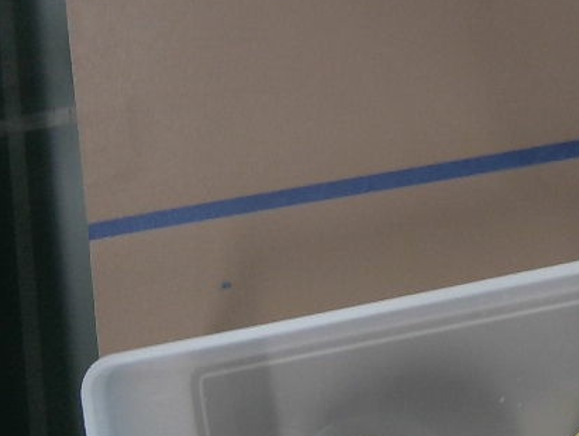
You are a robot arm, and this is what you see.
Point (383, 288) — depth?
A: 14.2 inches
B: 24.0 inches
A: 14.2 inches
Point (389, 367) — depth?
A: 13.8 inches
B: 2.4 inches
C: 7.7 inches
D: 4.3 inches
A: 13.8 inches
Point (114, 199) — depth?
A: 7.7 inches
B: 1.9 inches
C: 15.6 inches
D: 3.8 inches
C: 15.6 inches
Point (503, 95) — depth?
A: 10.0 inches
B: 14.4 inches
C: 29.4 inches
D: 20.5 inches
B: 14.4 inches
